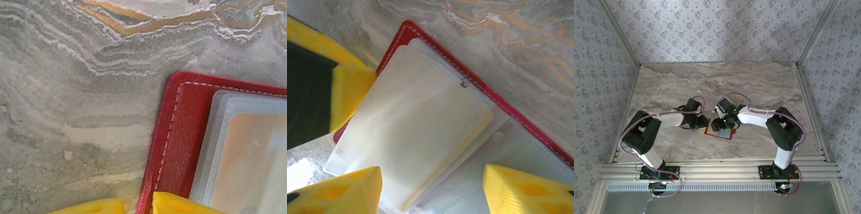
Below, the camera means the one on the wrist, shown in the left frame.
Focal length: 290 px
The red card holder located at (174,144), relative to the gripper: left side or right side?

Right

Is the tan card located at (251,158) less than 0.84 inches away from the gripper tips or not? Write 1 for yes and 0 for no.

0

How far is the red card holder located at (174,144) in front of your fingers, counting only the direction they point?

0.009 meters

